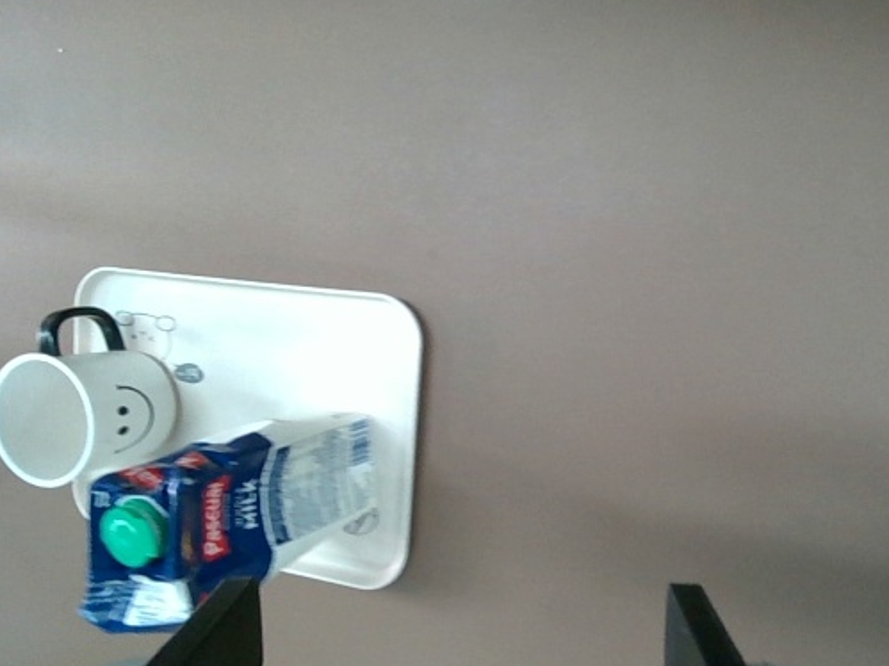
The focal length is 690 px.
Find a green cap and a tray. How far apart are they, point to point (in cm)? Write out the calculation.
Green cap: pixel (132, 529), depth ≈ 32.9 cm
Tray: pixel (255, 351), depth ≈ 53.0 cm
Difference in the image plane ≈ 8.7 cm
Depth difference = 53.0 − 32.9 = 20.1 cm
Total distance = √(difference in the image plane² + depth difference²) = √(8.7² + 20.1²) = 21.9 cm
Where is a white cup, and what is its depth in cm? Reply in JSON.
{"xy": [97, 428], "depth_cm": 47.6}
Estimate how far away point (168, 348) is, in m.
0.55
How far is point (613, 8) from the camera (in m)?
0.44
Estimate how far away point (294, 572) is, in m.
0.53
